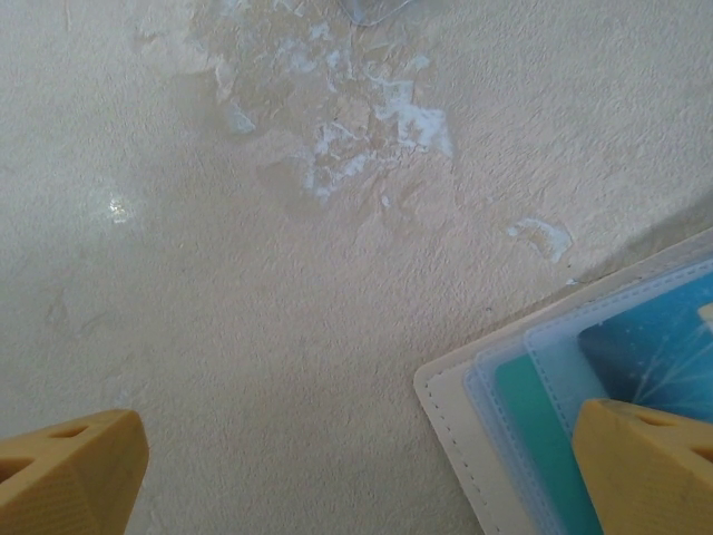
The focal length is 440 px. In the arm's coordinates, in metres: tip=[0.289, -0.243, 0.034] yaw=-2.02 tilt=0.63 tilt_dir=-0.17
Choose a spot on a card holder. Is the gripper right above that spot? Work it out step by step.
Card holder: at (455, 415)
Where the gripper would land: (369, 408)
Offset right in the image ≈ 0.021 m
Offset up in the image ≈ 0.000 m
Image right, in the arm's axes = (cos(yaw), sin(yaw)) = (cos(-2.02), sin(-2.02)) = (-0.434, -0.901)
Image up, in the arm's axes = (-sin(yaw), cos(yaw)) = (0.901, -0.434)
Move = offset right · image right + offset up · image up = 0.021 · (-0.434, -0.901) + 0.000 · (0.901, -0.434) = (-0.009, -0.019) m
Goal = tip + move = (0.289, -0.243) + (-0.009, -0.019) = (0.280, -0.262) m
Length of the move = √((-0.009)² + (-0.019)²) = 0.021 m
Lined up (within 0.02 m)? 0.021 ≥ 0.02, so no
